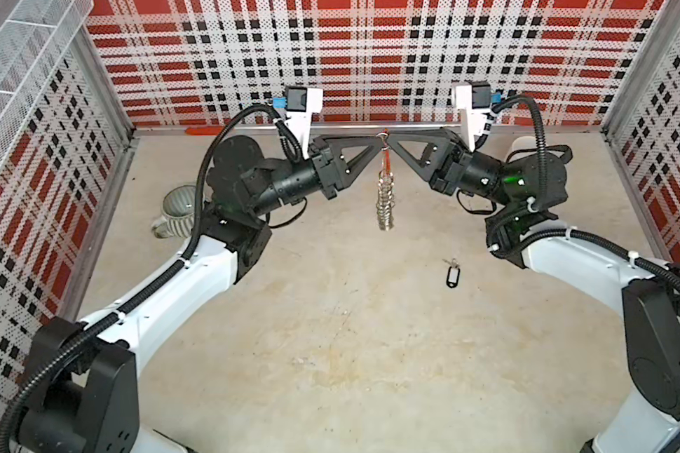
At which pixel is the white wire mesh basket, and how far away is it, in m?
(6, 79), 0.790 m
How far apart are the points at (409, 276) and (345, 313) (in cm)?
14.3
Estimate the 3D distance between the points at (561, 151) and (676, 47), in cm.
61.7
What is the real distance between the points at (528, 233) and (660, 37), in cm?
67.3
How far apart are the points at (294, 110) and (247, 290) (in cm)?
45.9
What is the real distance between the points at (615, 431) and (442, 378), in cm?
29.9
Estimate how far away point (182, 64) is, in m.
1.156
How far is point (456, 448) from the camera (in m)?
0.792
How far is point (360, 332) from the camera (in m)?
0.917
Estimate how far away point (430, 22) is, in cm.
108.3
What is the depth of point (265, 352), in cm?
90.0
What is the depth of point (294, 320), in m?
0.933
